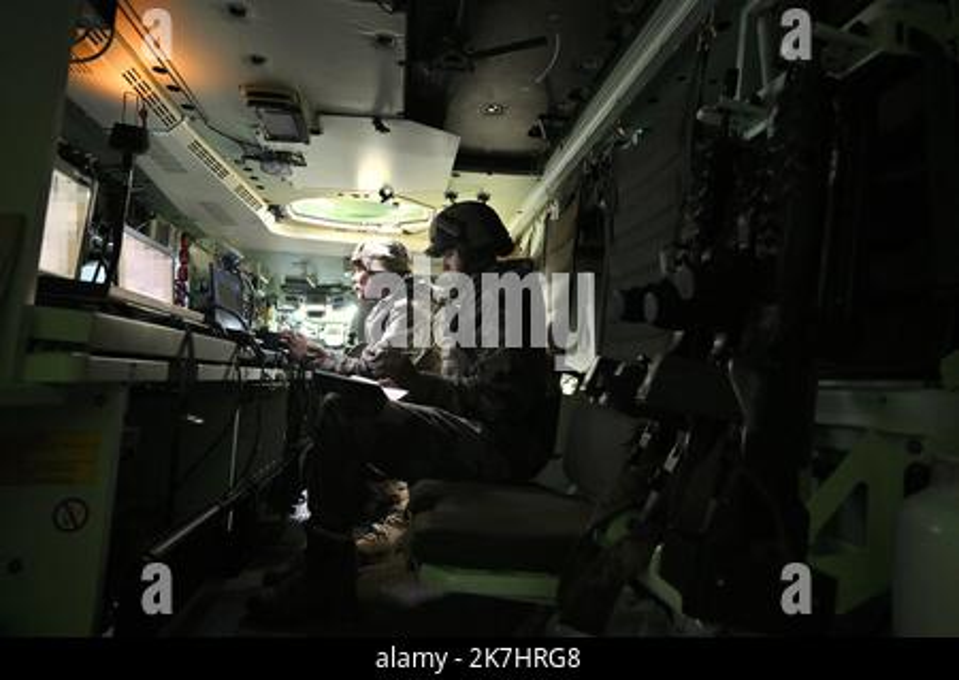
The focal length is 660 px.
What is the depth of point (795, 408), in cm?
108.4
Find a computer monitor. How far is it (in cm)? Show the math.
Pixel: (67, 220)
Endpoints: (58, 276), (73, 167)
Size in the image = √((73 - 58)² + (276 - 167)²) = 110 px
Real size ≈ 29.4 cm
Depth = focal length · real size / size in the image = 660 · 29.4 / 110 = 176.4 cm
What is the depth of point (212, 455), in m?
2.474
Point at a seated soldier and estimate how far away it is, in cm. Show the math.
Pixel: (425, 429)
Endpoints: (284, 621), (510, 241)
Size in the image = √((510 - 284)² + (621 - 241)²) = 442 px
Real size ≈ 133.3 cm
Depth = focal length · real size / size in the image = 660 · 133.3 / 442 = 199.0 cm
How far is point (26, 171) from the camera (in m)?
1.191
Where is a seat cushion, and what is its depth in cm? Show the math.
Pixel: (495, 525)
Endpoints: (412, 523), (584, 529)
Size in the image = √((584 - 412)² + (529 - 523)²) = 172 px
Real size ≈ 37.7 cm
Depth = focal length · real size / size in the image = 660 · 37.7 / 172 = 144.7 cm
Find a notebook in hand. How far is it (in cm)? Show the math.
Pixel: (356, 389)
Endpoints: (314, 378), (401, 397)
Size in the image = √((401 - 314)² + (397 - 378)²) = 89 px
Real size ≈ 24.4 cm
Depth = focal length · real size / size in the image = 660 · 24.4 / 89 = 180.9 cm
